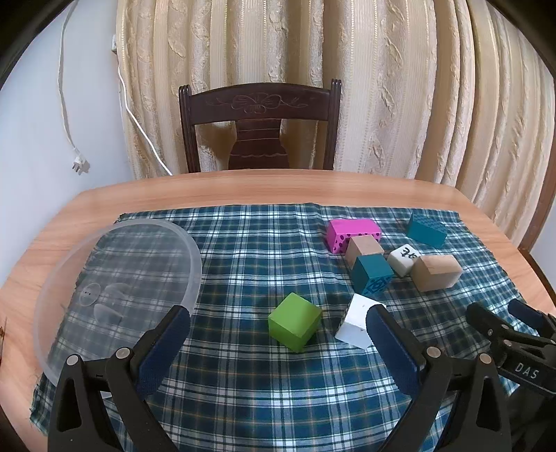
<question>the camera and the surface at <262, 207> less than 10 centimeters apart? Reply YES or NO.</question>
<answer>NO</answer>
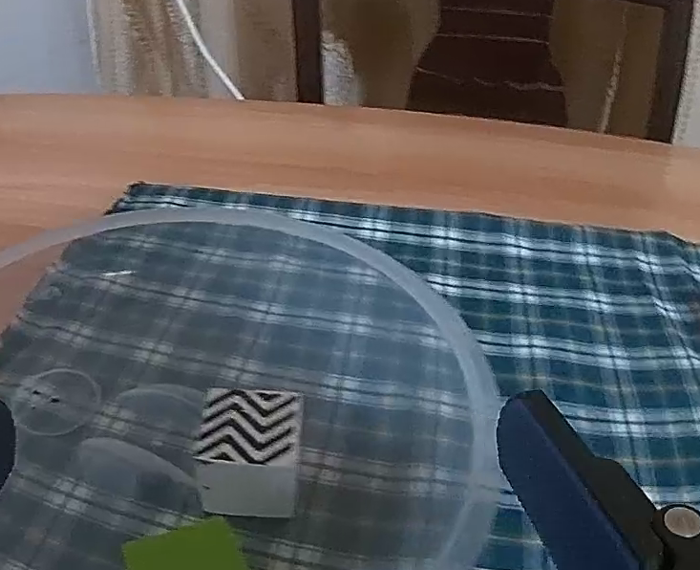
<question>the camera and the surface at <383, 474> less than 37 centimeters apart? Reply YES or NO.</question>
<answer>YES</answer>
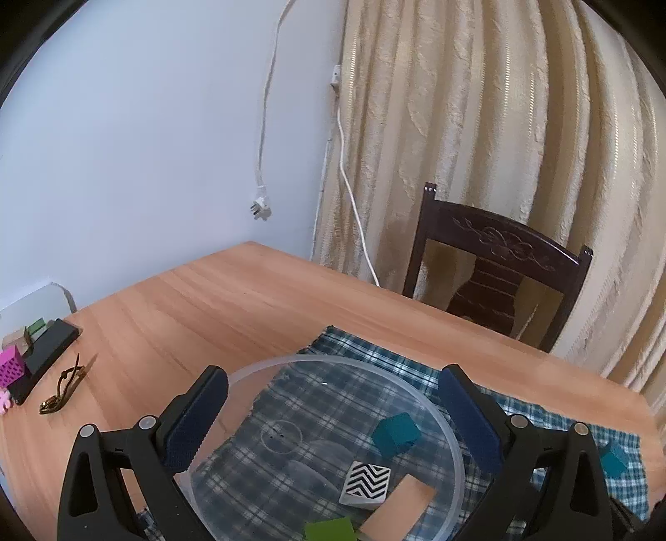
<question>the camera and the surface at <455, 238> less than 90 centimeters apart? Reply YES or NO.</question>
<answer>YES</answer>
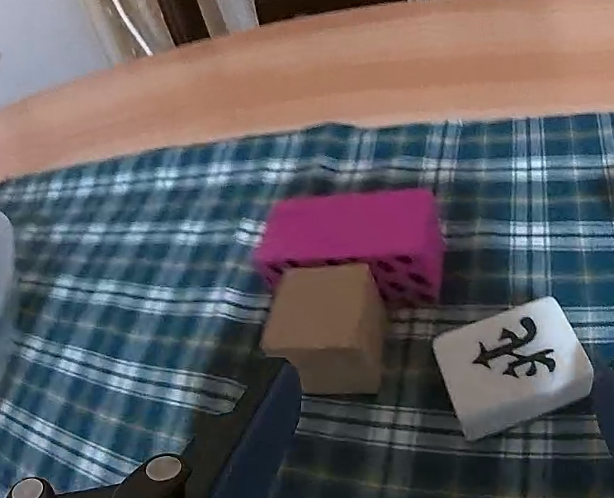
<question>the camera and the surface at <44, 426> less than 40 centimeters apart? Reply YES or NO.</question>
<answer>YES</answer>
